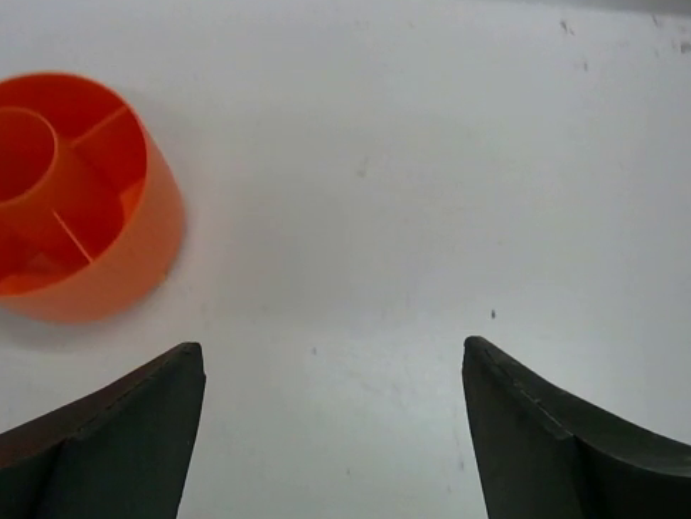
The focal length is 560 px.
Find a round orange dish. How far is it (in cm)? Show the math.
Position in the image: (51, 216)
Endpoints: (6, 306), (90, 81)
Size in pixels = sqrt((90 - 6)^2 + (306 - 81)^2) = 240 px
Actual size ≈ 14.9 cm
Distance = focal length * actual size / size in pixels = 560 * 14.9 / 240 = 34.8 cm
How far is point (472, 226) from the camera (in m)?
0.42
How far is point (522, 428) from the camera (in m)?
0.10
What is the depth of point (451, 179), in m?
0.43
